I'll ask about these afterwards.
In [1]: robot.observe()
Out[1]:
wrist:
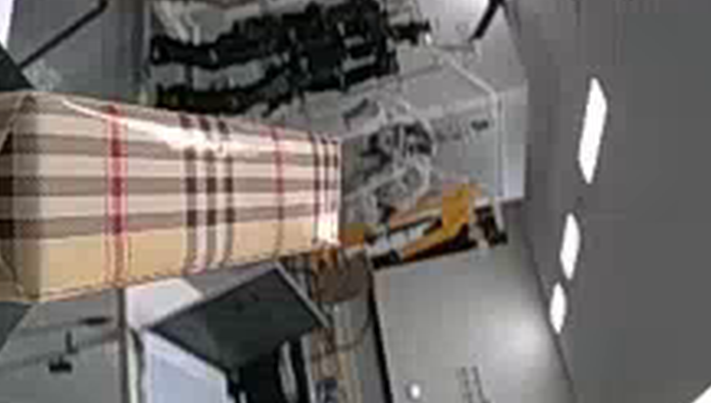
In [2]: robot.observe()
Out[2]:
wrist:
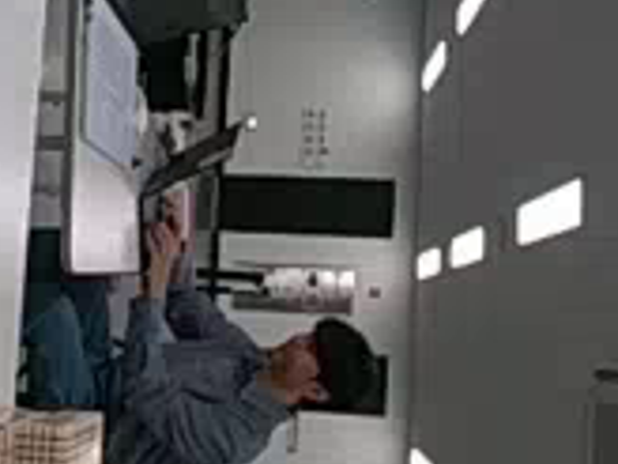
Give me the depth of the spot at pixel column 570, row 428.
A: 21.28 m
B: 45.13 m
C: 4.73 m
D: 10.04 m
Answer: C
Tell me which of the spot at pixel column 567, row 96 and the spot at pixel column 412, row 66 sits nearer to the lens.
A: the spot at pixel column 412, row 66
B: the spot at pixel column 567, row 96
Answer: B
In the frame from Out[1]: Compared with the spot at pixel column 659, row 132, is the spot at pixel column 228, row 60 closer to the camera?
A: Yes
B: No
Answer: A
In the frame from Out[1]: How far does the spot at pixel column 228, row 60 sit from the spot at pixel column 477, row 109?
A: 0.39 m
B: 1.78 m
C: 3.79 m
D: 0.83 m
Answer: C
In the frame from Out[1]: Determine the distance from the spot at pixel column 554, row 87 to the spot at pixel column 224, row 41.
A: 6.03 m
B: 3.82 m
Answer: B
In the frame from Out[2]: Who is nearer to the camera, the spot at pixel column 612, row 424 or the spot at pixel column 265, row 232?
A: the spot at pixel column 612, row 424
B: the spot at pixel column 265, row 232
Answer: A
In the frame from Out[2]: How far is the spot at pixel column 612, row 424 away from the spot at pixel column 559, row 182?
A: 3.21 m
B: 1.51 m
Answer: B
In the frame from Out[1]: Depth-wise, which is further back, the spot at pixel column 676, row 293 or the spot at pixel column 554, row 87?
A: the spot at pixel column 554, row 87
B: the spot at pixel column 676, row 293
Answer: A
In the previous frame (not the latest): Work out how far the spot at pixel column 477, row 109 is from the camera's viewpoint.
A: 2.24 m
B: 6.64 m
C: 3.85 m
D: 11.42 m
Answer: B
